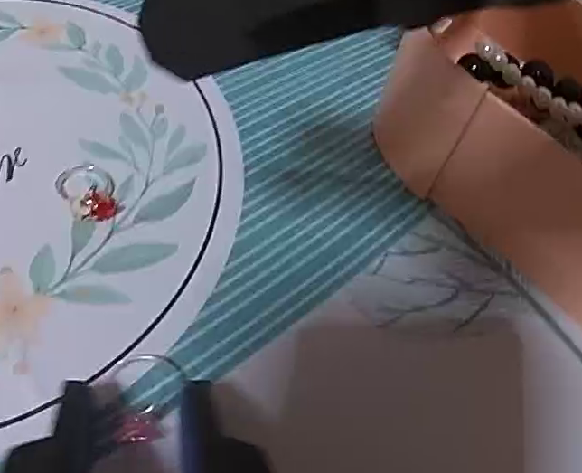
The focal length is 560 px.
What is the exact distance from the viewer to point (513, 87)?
202mm

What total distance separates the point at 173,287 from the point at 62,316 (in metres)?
0.03

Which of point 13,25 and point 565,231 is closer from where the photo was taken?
point 565,231

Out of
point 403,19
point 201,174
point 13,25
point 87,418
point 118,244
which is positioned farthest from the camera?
point 13,25

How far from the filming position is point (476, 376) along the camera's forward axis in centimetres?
15.5

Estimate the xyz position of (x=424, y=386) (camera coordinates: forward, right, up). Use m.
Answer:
(0.149, 0.039, -0.041)

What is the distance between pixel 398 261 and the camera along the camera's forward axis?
6.76 inches

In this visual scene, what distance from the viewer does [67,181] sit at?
0.527 feet

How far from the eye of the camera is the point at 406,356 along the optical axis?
15.3 cm

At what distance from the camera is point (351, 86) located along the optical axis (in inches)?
8.51

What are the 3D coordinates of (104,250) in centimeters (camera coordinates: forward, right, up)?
(15.0, -5.2, -0.4)

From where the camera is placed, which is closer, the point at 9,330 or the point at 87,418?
the point at 87,418

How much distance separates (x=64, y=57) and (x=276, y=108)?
0.275ft

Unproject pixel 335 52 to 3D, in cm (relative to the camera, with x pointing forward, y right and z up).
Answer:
(22.8, 2.2, 7.7)

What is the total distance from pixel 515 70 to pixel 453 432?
135 millimetres

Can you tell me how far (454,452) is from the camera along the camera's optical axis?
14.0cm

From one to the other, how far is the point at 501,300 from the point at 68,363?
133mm

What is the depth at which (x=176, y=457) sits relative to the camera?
0.404 ft

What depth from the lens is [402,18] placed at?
7.9 cm

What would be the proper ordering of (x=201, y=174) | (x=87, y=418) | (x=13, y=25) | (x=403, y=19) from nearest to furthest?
1. (x=403, y=19)
2. (x=87, y=418)
3. (x=201, y=174)
4. (x=13, y=25)

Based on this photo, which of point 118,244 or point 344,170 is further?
point 344,170

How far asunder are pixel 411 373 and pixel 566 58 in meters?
0.19

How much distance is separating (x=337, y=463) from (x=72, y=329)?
77mm
